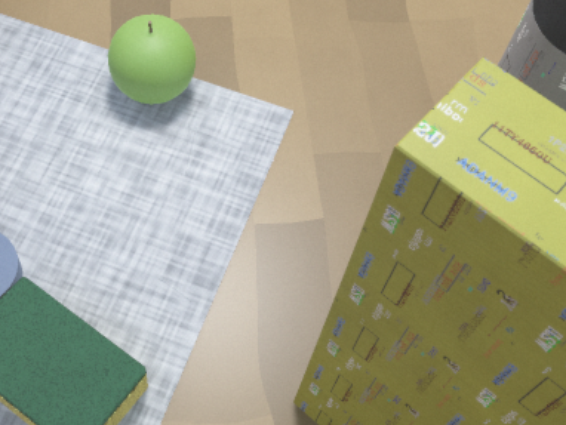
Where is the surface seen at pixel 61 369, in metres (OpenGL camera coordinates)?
(-0.133, -0.094, -0.501)

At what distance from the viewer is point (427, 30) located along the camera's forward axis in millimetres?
705

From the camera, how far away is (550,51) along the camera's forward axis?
51.3 cm

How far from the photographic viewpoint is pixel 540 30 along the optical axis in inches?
20.21

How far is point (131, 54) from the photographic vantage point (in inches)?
23.49

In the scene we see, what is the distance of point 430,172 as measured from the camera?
0.29 metres

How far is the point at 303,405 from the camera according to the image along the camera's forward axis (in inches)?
20.97

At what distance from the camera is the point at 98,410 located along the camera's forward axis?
0.49m

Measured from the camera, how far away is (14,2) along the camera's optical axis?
680 millimetres

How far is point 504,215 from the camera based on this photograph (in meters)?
0.28
